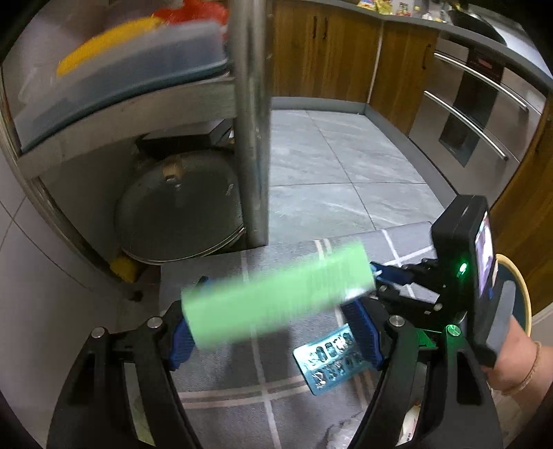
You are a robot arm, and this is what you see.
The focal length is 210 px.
front-most of the emptied blue blister pack located at (x=332, y=359), the large metal lid located at (x=180, y=214): the emptied blue blister pack
front-most of point (x=394, y=290), point (x=329, y=175): point (x=394, y=290)
front-most of point (x=117, y=124), point (x=292, y=178): point (x=117, y=124)
front-most of point (x=271, y=337), point (x=219, y=238): point (x=271, y=337)
spatial distance point (x=292, y=178) to point (x=219, y=238): 52.2 centimetres
